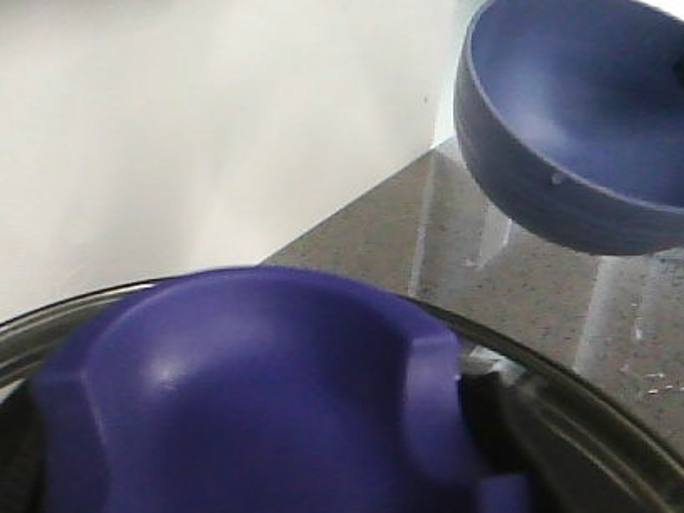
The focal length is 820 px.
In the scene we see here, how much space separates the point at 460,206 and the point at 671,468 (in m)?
0.563

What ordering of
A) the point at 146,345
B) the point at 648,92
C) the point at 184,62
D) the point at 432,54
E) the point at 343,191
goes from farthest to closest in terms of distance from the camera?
the point at 432,54
the point at 343,191
the point at 184,62
the point at 648,92
the point at 146,345

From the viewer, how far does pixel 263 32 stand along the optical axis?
55.0 cm

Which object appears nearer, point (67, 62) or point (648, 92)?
point (67, 62)

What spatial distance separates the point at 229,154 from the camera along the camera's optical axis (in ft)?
1.868

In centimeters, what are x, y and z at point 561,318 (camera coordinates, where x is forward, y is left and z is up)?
(63.6, -16.1, -4.5)

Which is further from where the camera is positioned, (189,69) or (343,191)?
(343,191)

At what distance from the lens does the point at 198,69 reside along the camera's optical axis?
50.6cm

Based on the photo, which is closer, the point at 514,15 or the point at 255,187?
the point at 514,15

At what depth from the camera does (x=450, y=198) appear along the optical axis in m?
0.783

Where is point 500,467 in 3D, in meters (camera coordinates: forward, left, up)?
(0.102, -0.018, -0.025)

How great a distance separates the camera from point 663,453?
0.723 feet

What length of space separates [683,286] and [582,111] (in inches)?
11.50

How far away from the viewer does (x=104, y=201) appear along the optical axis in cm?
47.8

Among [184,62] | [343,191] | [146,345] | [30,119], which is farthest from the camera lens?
[343,191]

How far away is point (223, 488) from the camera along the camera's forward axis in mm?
98

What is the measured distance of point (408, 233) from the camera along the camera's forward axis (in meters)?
0.723

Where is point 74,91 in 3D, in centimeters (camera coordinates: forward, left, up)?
(42.5, 14.3, 8.8)

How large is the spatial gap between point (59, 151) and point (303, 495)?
37.4 cm

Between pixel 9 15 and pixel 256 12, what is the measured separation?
197 mm

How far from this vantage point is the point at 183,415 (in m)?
0.103

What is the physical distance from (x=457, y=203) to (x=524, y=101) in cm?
32.4

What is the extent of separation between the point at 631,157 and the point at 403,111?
369mm
